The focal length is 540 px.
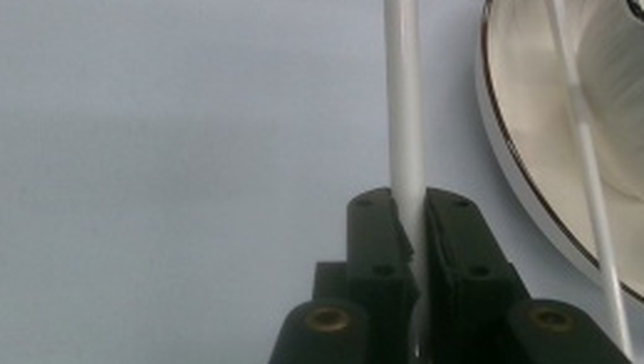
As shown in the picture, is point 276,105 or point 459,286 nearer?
point 459,286

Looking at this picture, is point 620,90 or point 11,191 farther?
point 620,90

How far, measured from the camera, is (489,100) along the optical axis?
19.0 centimetres

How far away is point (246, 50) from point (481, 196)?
0.11m

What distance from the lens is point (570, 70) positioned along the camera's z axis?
0.20 meters

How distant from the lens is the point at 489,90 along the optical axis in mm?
192

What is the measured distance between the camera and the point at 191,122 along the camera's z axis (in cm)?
18.2

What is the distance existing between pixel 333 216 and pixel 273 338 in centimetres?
4.6

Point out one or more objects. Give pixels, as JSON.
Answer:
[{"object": "saucer", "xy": [523, 152]}]

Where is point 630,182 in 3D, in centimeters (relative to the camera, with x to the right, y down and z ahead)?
(12.0, 0.0, 20.1)

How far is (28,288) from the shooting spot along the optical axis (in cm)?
14.5

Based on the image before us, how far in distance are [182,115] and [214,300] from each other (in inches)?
2.46

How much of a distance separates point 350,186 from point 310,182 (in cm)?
1.5

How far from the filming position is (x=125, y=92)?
0.582 feet

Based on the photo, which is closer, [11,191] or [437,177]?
[11,191]

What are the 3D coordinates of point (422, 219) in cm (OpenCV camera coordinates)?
(1.8, 0.7, 9.4)

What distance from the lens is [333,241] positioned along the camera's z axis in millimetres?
183

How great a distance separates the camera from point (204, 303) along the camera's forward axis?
16.0cm
